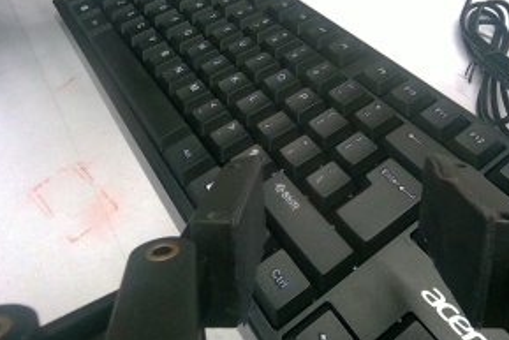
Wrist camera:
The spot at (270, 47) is 2.2cm above the work surface.
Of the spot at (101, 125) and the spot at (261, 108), the spot at (261, 108) is higher.
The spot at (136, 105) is 1.7cm above the work surface.
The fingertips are 5.2cm off the work surface.
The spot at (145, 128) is 1.6cm above the work surface.
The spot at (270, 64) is 2.2cm above the work surface.
